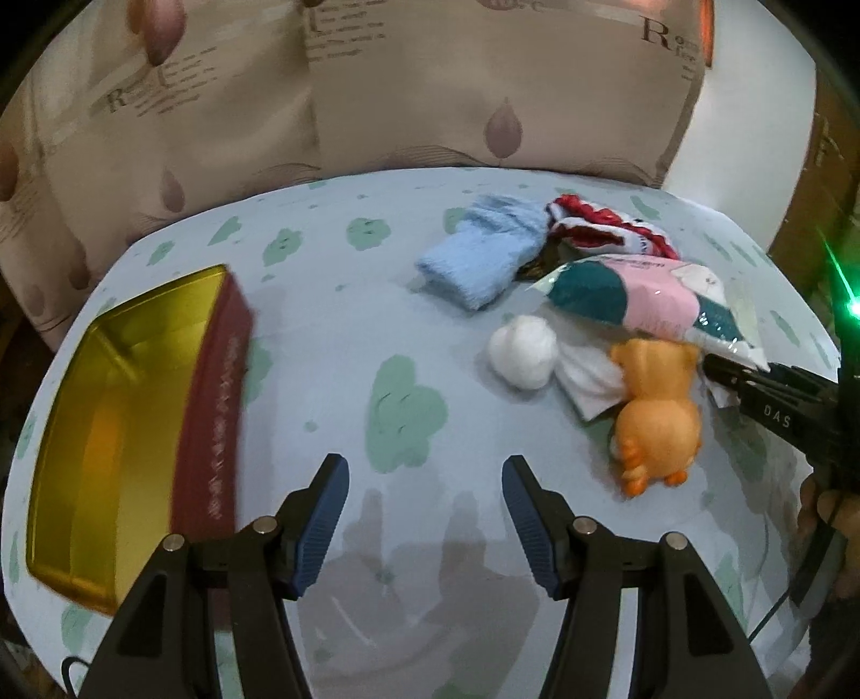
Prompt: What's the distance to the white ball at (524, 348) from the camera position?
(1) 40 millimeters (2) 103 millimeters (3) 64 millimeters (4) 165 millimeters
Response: 4

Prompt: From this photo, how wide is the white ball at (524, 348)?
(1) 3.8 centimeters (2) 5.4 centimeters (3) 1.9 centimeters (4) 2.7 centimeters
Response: 1

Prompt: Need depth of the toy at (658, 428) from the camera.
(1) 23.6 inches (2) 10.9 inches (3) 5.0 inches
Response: 3

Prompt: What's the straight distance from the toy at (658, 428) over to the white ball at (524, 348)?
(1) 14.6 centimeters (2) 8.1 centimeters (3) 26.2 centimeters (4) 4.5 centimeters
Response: 2

